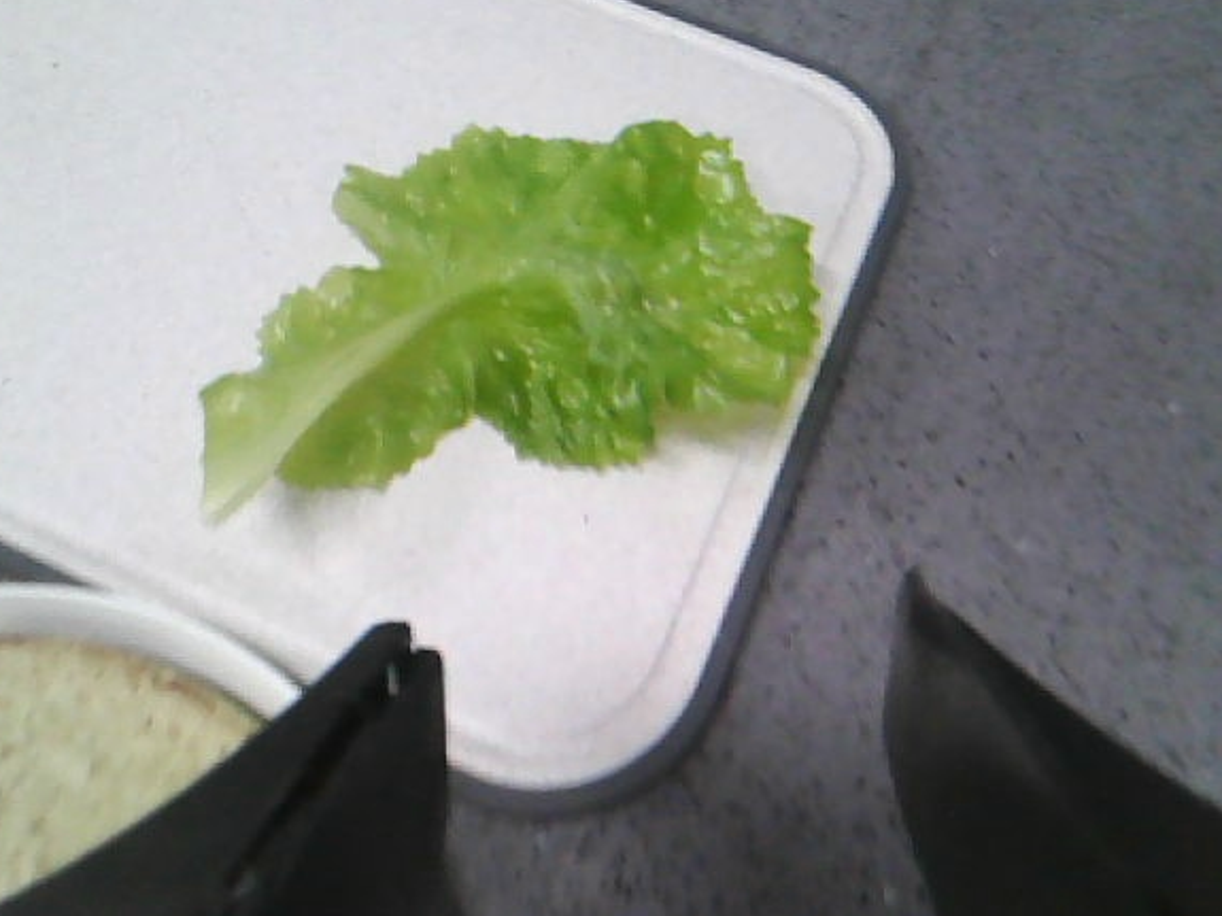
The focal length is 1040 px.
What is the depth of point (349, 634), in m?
0.24
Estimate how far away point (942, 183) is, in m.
0.34
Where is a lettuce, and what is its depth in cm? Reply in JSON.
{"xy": [532, 326], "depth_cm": 26.9}
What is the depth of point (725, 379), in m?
0.26
